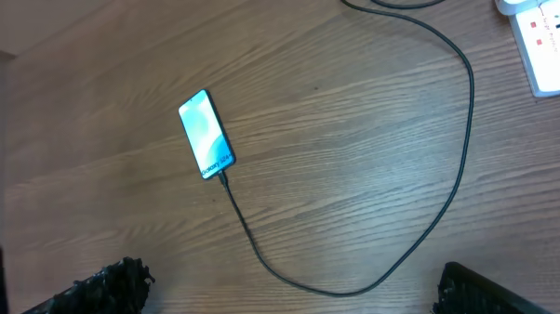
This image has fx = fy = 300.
For the jaws to reach the socket at [556, 37], they need to travel 291 millimeters to the right, 63 millimeters up and 295 millimeters forward.
